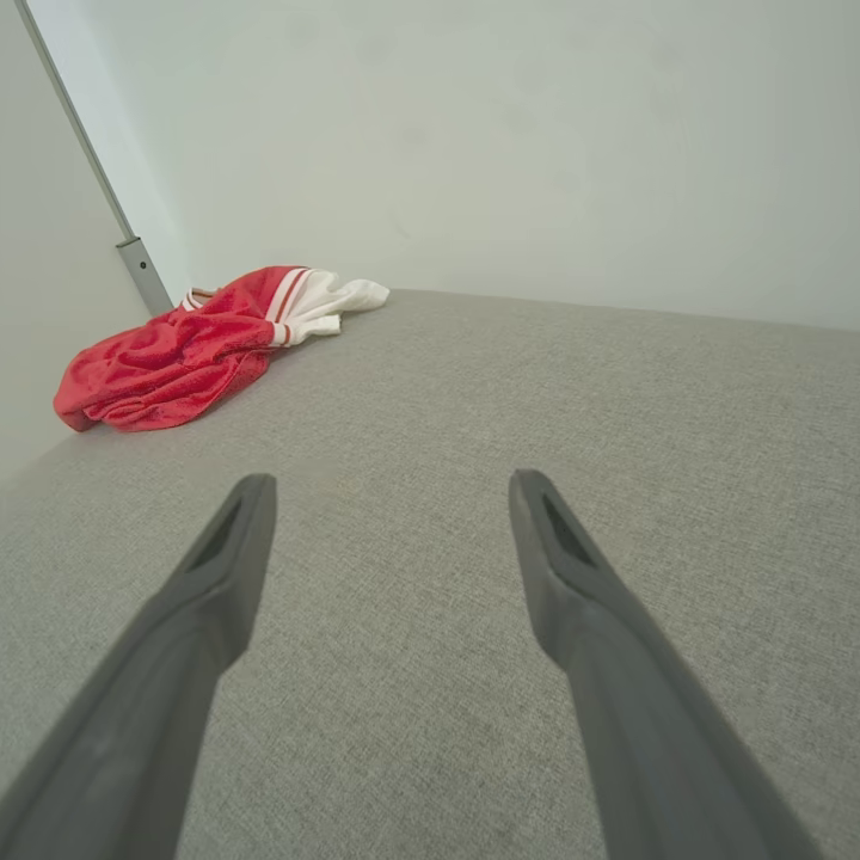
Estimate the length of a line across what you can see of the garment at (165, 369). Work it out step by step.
True size ≈ 25.3 cm
Edges: (67, 422), (337, 278)
Size in the image = √((337 - 67)² + (422 - 278)²) = 306 px
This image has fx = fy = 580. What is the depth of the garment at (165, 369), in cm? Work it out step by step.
Depth = focal length × true size / size in the image = 580 × 25.3 / 306 = 48.0 cm
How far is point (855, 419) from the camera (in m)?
0.257
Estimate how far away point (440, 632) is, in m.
0.220
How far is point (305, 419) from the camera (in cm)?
37.3
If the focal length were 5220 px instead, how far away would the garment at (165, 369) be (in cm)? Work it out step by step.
Depth = focal length × true size / size in the image = 5220 × 25.3 / 306 = 431.6 cm
